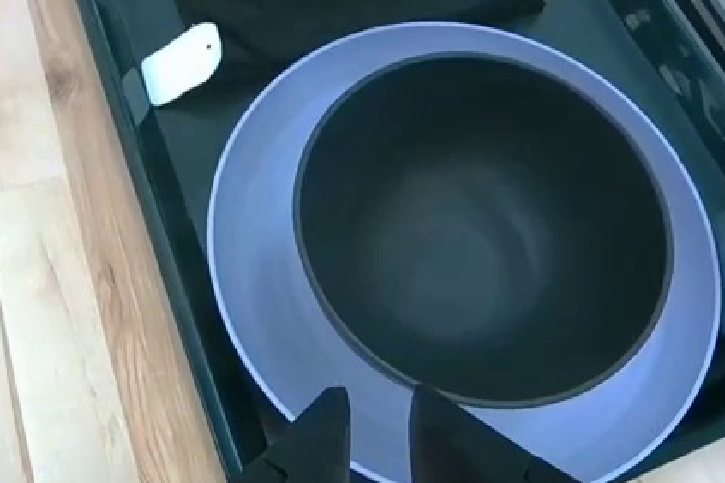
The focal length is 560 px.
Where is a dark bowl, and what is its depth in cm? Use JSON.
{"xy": [484, 240], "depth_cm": 27.4}
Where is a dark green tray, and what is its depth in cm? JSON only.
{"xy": [633, 36], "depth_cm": 36.7}
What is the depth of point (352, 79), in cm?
30.1
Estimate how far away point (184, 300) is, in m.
0.26
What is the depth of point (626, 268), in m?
0.23
